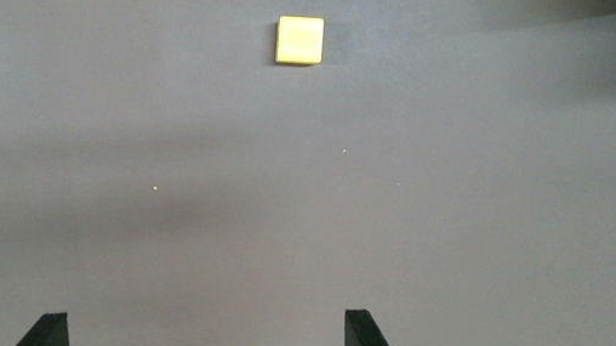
Q: How much reach is still needed along the approach axis to get level with the yellow block?
[a] 128.1 cm
[b] 56.9 cm
[c] 37.9 cm
[d] 85.4 cm
A: [c]
Q: Which way should the end effector shift to line up with the yellow block, left or right?
[a] left
[b] right
A: [b]
Q: Using the camera on my hand, how far up or down is the yellow block from where I point?
[a] up by 13.8 cm
[b] down by 13.8 cm
A: [a]
